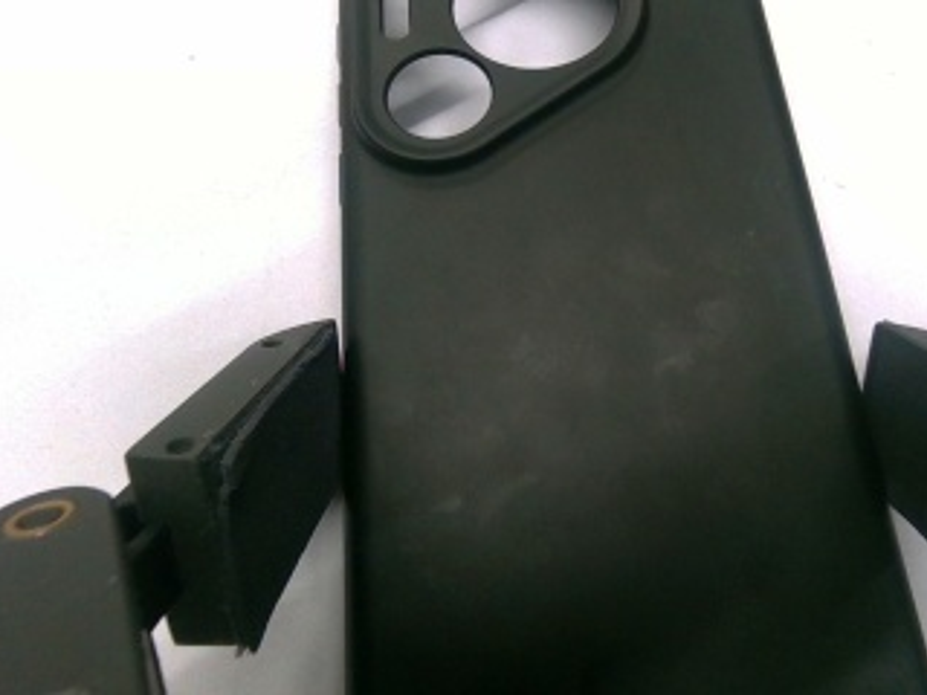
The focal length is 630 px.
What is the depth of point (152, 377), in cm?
10.5
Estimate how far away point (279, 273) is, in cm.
11.0
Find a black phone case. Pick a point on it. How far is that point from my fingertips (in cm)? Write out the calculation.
Where the fingertips would meet: at (592, 358), depth ≈ 11.2 cm
Black phone case: at (624, 540), depth ≈ 8.1 cm
Forward = object depth - fingertip depth = 8.1 - 11.2 = -3.1 cm
Right of the fingertips ≈ 0.1 cm
Down from the fingertips ≈ 2.3 cm
Total distance = sqrt(forward^2 + right^2 + down^2) = sqrt((-3.1)^2 + 0.1^2 + 2.3^2) = 3.9 cm
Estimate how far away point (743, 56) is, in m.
0.101
